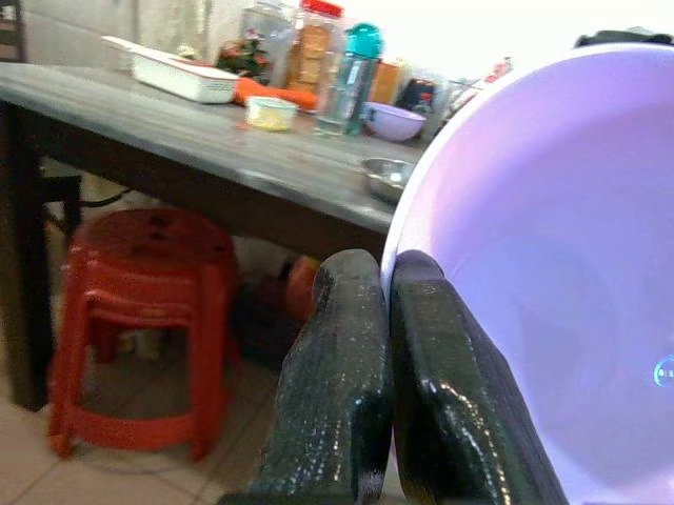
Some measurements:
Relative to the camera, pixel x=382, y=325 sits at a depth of 2.6 in.
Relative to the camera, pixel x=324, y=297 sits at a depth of 2.9 in.
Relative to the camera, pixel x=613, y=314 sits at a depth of 5.2 in.
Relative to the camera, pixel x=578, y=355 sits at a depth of 5.2 in.
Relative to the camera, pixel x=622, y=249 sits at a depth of 5.0 in.
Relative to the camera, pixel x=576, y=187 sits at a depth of 4.9 in.
